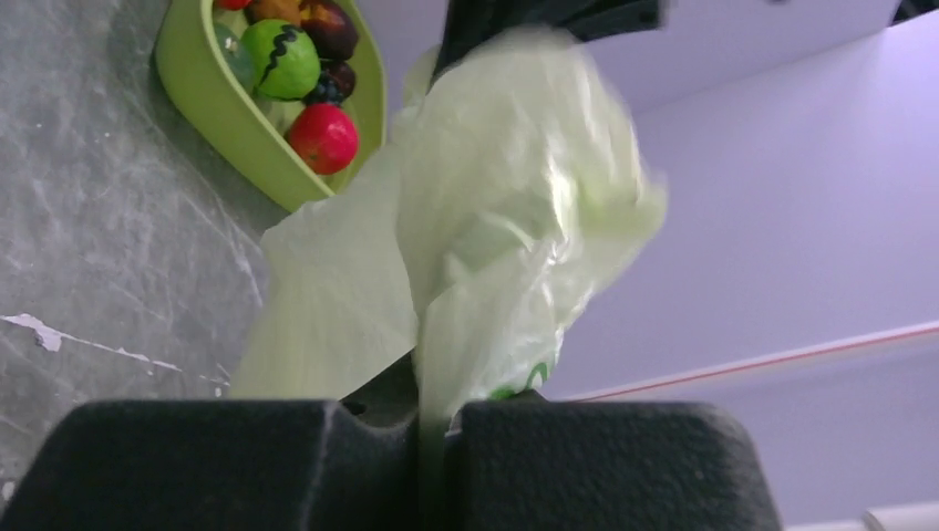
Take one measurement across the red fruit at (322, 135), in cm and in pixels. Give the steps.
Physical size ≈ 7.3 cm
Opposite edges: (301, 114), (349, 161)
Size in pixels = √((349 − 301)² + (161 − 114)²) = 67 px
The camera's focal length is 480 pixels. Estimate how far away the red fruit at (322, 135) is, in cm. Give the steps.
Distance from the camera = focal length × physical size ÷ size in pixels = 480 × 7.3 ÷ 67 = 52.3 cm
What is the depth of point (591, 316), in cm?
77.1
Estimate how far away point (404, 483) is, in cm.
5.4
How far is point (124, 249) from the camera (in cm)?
33.6
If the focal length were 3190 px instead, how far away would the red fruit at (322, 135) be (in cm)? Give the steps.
Distance from the camera = focal length × physical size ÷ size in pixels = 3190 × 7.3 ÷ 67 = 347.6 cm
